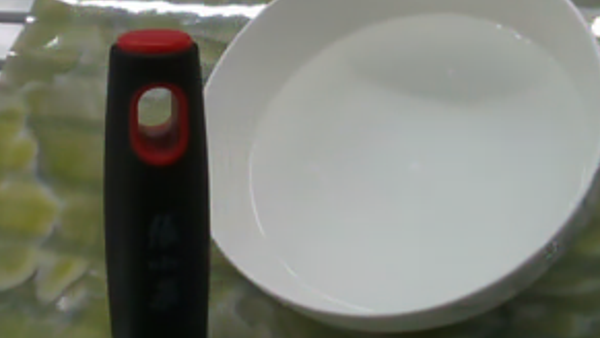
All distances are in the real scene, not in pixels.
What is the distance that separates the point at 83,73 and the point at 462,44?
262 mm

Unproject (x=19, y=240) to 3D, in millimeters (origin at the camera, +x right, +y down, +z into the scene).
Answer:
(-175, 45, 569)

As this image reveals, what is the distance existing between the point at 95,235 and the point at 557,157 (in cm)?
26.6

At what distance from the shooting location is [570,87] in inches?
17.10

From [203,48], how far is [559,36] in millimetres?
233

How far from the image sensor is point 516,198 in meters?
0.440

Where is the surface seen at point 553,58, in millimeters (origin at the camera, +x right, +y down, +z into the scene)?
(113, -50, 441)

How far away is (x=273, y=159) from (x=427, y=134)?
0.077 m

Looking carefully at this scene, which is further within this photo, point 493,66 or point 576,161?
point 493,66

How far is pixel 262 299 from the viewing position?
0.493m

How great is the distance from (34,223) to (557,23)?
0.329 metres

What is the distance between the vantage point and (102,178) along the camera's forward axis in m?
0.566

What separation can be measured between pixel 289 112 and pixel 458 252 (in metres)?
0.112

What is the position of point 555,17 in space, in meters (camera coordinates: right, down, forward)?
(0.109, -0.066, 0.421)

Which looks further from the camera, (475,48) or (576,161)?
(475,48)

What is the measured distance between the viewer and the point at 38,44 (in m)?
0.636

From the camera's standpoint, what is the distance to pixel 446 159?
466 millimetres

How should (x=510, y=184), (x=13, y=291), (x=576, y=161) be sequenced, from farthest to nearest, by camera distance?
1. (x=13, y=291)
2. (x=510, y=184)
3. (x=576, y=161)

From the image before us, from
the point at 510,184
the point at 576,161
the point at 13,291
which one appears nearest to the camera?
the point at 576,161

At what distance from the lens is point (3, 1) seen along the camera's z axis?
0.670m

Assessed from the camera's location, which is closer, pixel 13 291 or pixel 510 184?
pixel 510 184

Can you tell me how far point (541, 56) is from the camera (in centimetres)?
44.6

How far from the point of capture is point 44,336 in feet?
1.747
